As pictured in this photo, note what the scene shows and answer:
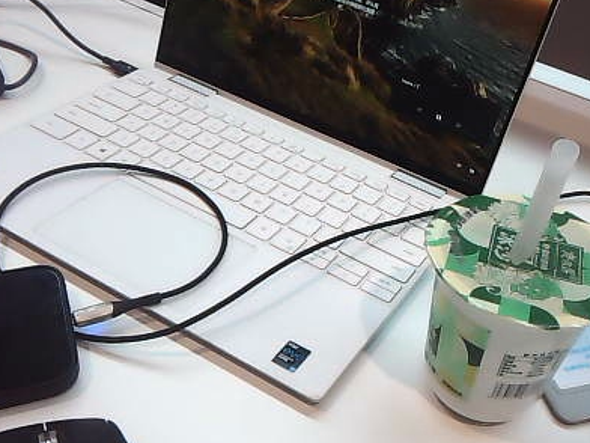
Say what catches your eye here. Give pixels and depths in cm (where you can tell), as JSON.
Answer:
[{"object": "thin black cable", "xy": [226, 232]}, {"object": "white straw", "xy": [545, 198], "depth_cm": 27.1}, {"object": "sealed green-patterned drink cup", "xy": [510, 312], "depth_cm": 27.1}, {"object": "charger plug", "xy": [97, 312], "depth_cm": 37.2}, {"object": "open laptop", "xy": [232, 160], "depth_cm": 49.5}]

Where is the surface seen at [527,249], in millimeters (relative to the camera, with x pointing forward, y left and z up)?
(295, -103, -12)

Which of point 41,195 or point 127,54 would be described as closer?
point 41,195

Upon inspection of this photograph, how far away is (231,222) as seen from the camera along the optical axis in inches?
17.42

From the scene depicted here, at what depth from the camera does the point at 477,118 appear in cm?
46.7

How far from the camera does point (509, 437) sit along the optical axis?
0.334m

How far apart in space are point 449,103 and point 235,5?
0.189 metres

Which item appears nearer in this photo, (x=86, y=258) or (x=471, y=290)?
(x=471, y=290)

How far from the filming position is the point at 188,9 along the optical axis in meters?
0.572

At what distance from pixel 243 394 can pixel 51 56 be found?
1.250 feet

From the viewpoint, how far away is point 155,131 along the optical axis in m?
0.516

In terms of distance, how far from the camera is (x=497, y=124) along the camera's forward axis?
18.16 inches

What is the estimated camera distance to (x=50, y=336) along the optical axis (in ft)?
1.165

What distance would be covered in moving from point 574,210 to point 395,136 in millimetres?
144

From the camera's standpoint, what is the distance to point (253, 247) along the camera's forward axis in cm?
42.5

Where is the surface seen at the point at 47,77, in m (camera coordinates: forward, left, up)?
(0.578, 0.193, 0.112)

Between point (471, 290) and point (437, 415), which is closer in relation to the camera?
point (471, 290)

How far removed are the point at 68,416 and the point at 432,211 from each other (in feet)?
0.831
